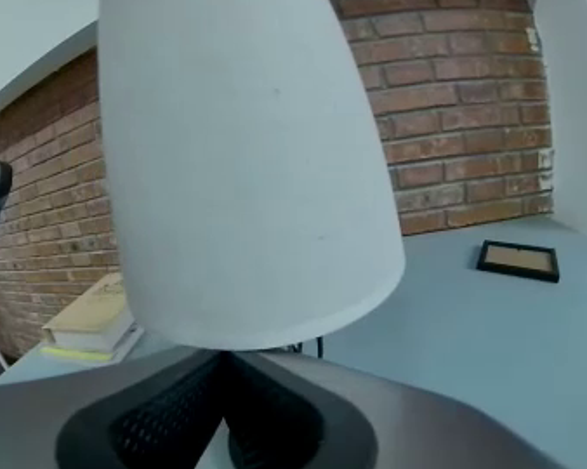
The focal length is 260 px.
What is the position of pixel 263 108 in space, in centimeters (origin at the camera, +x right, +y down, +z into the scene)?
(-0.7, -3.4, 6.6)

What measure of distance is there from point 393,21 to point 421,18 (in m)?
0.072

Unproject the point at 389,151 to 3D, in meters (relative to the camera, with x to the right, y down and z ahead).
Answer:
(0.233, -0.192, 0.613)

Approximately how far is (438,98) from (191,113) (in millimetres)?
679

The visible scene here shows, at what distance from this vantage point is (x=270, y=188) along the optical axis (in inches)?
2.72

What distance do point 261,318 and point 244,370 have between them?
24 millimetres

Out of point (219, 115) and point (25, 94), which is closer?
point (219, 115)

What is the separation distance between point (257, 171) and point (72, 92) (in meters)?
0.924

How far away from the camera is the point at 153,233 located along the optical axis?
7.2cm

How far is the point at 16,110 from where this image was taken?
0.566m

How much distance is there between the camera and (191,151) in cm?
8.2

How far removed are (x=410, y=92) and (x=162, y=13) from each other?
65.1cm

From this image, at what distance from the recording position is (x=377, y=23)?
513 millimetres

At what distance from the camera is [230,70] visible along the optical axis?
0.063 m

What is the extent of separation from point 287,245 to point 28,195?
1.177 m

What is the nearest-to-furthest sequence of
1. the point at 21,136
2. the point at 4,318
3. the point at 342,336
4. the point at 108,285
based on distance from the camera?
the point at 342,336 < the point at 108,285 < the point at 21,136 < the point at 4,318

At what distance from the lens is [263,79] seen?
0.065 m

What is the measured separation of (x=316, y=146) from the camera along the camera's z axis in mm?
79

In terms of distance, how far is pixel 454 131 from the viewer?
590 mm

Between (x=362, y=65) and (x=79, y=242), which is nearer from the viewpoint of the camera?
(x=362, y=65)

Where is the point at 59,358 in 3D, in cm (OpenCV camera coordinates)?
(-42.1, 24.7, 34.5)

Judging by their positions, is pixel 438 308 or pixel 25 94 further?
pixel 25 94

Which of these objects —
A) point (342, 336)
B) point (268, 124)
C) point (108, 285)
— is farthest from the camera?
point (108, 285)
